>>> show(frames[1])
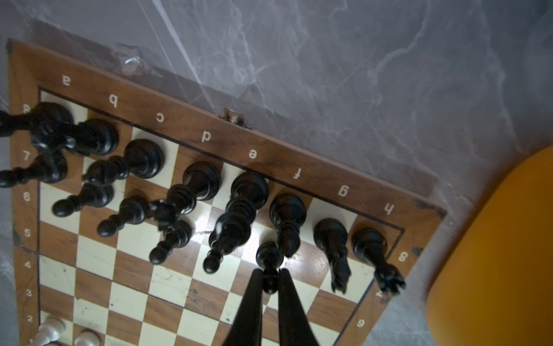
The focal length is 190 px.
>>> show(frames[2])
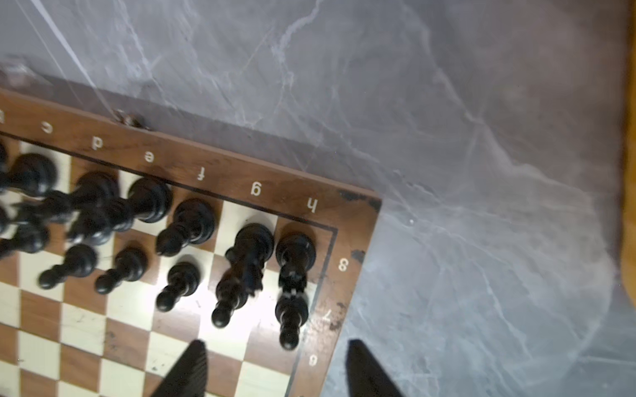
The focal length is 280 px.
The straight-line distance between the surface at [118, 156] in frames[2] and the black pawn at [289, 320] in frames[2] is 0.10 metres.
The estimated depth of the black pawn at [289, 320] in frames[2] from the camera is 0.11 metres.
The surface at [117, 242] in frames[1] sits 0.12 metres from the camera.
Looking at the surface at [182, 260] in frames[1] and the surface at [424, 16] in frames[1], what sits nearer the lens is the surface at [424, 16] in frames[1].
